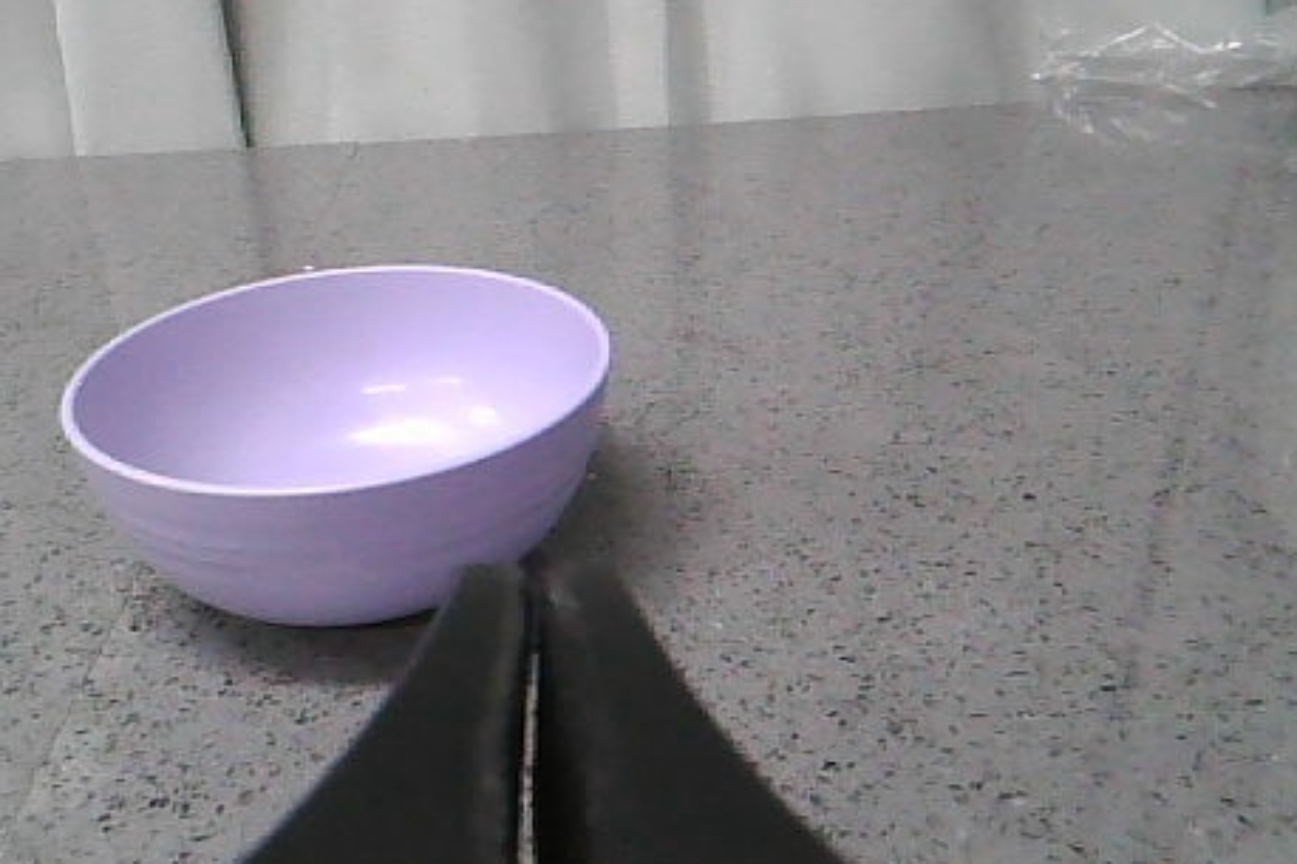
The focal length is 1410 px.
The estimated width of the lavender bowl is 4 inches.
